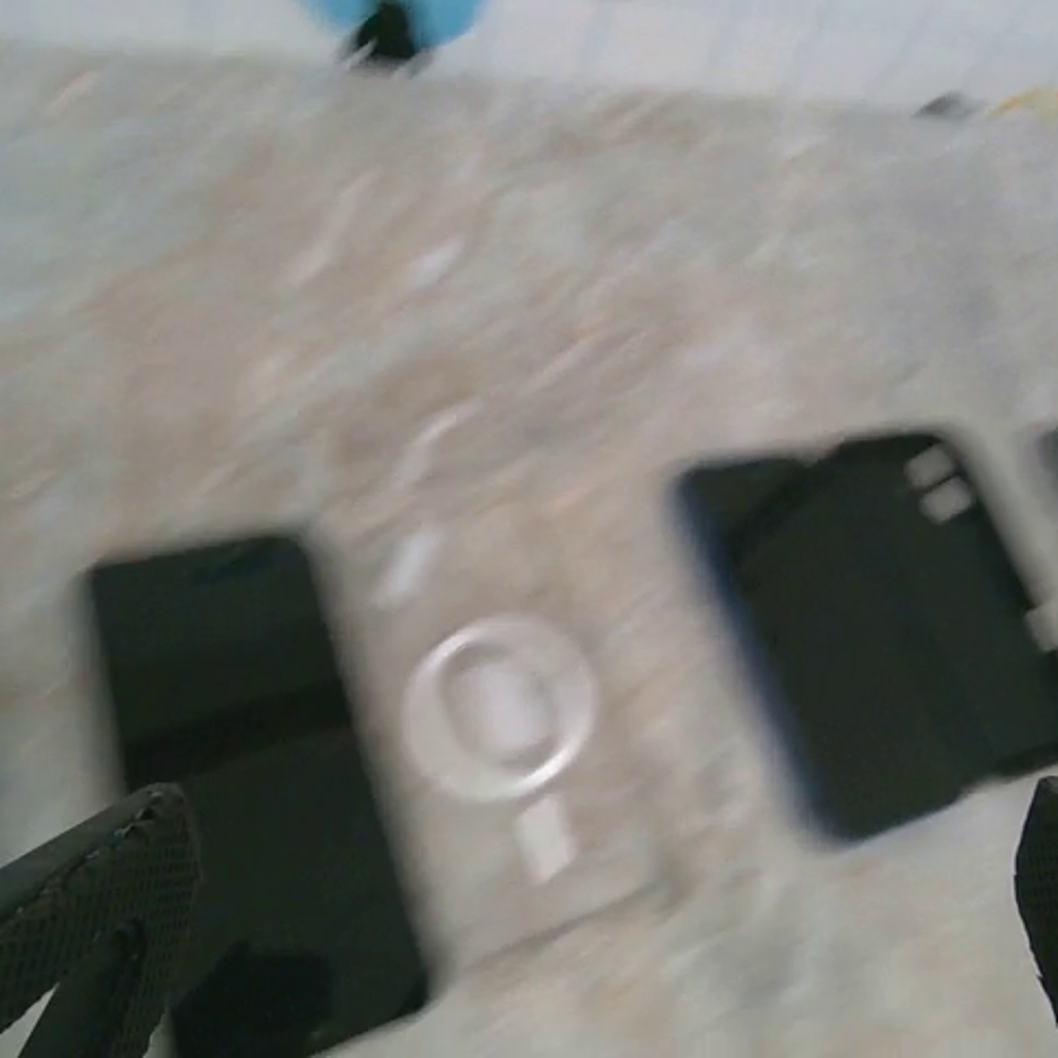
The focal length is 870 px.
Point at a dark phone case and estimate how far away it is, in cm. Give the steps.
Position in the image: (909, 684)
Endpoints: (819, 460), (961, 790)
Span in the image = √((961 - 819)² + (790 - 460)²) = 359 px
True span ≈ 13.8 cm
Distance = focal length × true span / span in the image = 870 × 13.8 / 359 = 33.4 cm
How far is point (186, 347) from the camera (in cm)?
30.1
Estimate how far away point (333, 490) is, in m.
0.292
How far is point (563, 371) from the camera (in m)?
0.350
